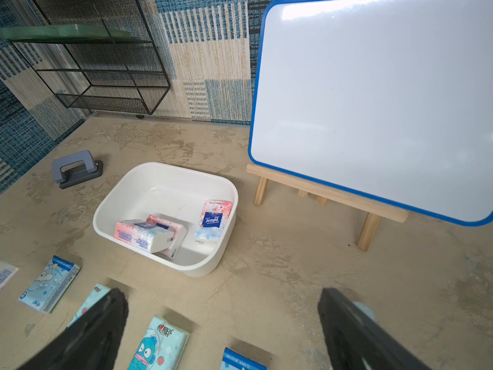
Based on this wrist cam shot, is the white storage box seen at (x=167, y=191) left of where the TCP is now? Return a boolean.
True

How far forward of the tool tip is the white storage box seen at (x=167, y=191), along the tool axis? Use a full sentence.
Counting only the direction the gripper points, the white storage box seen at (x=167, y=191) is ahead of the jaw tips by 344 millimeters.

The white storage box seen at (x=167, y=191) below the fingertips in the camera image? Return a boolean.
False.

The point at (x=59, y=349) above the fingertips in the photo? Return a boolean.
False.

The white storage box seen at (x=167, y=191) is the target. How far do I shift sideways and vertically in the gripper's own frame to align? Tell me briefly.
Move 126 millimeters left and 136 millimeters down.

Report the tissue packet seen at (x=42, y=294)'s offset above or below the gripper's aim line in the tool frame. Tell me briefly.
Shift 213 millimeters down.

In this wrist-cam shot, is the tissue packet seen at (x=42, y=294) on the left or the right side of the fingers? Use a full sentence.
From the hand's current position, the tissue packet seen at (x=42, y=294) is to the left.

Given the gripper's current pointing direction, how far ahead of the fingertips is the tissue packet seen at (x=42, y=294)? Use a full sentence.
The fingertips would draw even with the tissue packet seen at (x=42, y=294) after a forward move of 159 millimeters.

